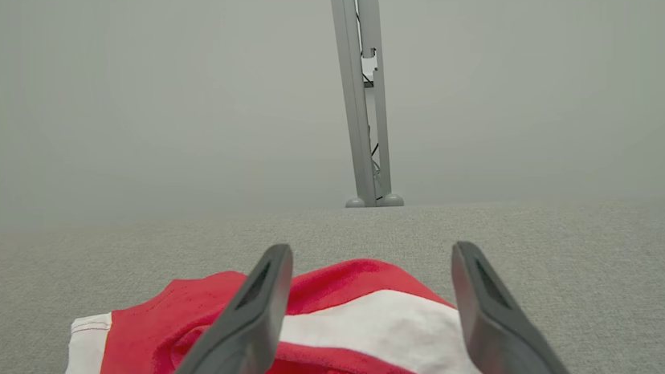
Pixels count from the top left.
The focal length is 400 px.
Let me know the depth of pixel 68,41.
Around 73.2 cm.

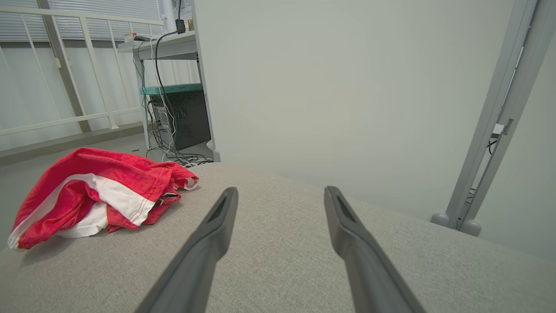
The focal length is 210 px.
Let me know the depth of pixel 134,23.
Around 212.0 cm.

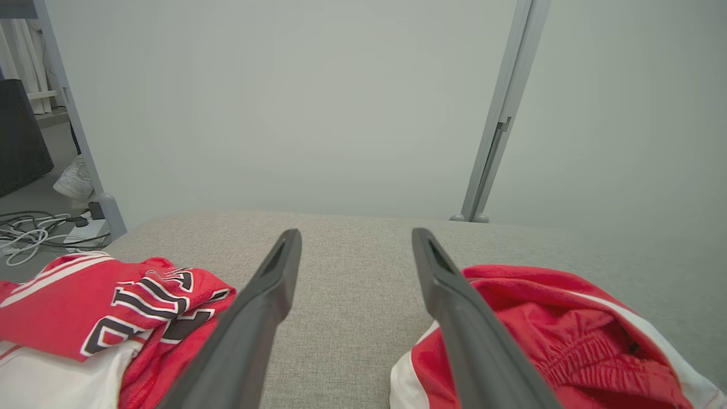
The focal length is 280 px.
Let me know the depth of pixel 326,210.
Around 76.8 cm.

